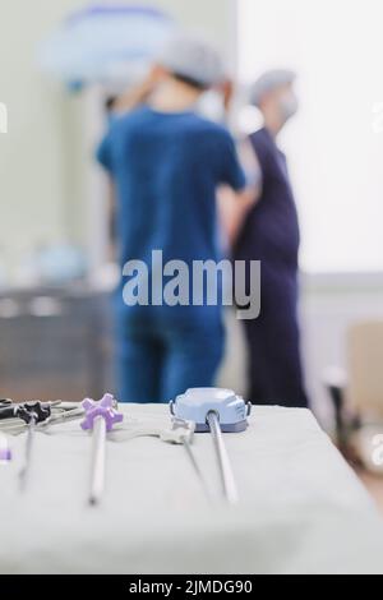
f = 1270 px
Question: Work out how far the blue scrub top is from the camera's viewpoint.
1: 1.48m
2: 0.88m
3: 4.18m
4: 2.49m
Answer: 3

Question: Work out how far the blue scrub pants is from the camera's viewpoint.
1: 8.61m
2: 4.28m
Answer: 2

Question: Work out how far the surface at (114,423) is from the camera's viewpoint.
1: 1.44m
2: 10.81m
3: 2.82m
4: 5.52m
Answer: 3

Question: Work out how far the person in blue scrub near (169,217) is from the camera's viewpoint.
1: 4.17m
2: 1.96m
3: 2.86m
4: 1.34m
Answer: 1

Question: Work out how far the surgical cap near (193,60) is from the camera's viewpoint.
1: 4.23m
2: 8.66m
Answer: 1

Question: Work out how far the surface at (250,280) is from the camera's viewpoint.
1: 9.63m
2: 0.92m
3: 4.40m
4: 2.01m
Answer: 3

Question: How far is the person in blue scrub near (169,217) located from the surface at (250,280)?
1: 0.41m
2: 0.10m
3: 0.20m
Answer: 1

